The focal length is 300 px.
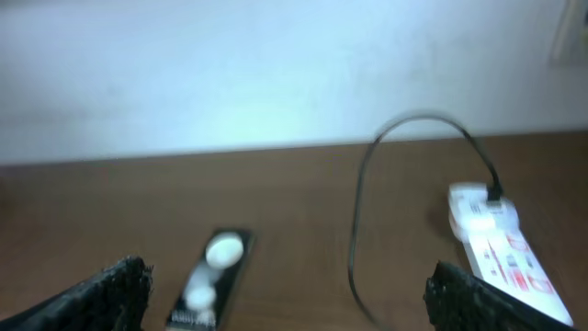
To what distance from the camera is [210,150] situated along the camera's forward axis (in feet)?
2.438

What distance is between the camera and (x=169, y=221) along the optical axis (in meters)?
0.538

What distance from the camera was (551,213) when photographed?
1.378 feet

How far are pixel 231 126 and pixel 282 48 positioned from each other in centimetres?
21.7

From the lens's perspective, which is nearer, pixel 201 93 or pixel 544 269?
pixel 544 269

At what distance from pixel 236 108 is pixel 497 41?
20.41 inches

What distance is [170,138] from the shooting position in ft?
2.435

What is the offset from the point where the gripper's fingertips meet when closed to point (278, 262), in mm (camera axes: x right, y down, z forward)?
(-18, 103, 328)

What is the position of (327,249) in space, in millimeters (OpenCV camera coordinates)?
(52, 122, 429)

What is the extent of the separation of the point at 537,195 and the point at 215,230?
0.510 meters

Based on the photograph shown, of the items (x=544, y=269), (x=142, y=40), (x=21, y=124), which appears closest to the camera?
(x=544, y=269)

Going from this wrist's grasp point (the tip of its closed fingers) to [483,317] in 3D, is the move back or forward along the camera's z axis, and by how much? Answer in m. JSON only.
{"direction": "back", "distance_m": 0.025}

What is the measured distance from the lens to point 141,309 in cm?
9.1

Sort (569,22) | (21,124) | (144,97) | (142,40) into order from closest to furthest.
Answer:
(569,22), (142,40), (144,97), (21,124)

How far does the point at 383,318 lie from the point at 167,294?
0.282 metres

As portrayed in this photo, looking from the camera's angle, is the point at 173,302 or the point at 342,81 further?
the point at 342,81

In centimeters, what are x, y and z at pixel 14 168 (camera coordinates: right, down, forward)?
(-78.9, 1.1, 84.1)

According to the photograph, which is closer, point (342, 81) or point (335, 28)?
point (335, 28)

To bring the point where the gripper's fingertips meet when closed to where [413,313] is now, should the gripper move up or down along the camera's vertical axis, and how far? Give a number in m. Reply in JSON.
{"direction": "down", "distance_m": 0.132}

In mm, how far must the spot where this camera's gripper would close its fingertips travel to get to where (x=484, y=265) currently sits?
342

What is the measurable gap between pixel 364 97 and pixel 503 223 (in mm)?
353

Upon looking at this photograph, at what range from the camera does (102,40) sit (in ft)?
2.054

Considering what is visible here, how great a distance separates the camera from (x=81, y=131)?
76.6 centimetres

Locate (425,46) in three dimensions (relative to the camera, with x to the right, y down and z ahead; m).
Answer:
(0.248, -0.218, 0.546)

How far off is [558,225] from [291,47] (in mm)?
510

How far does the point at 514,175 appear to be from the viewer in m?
0.500

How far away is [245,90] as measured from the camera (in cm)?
64.4
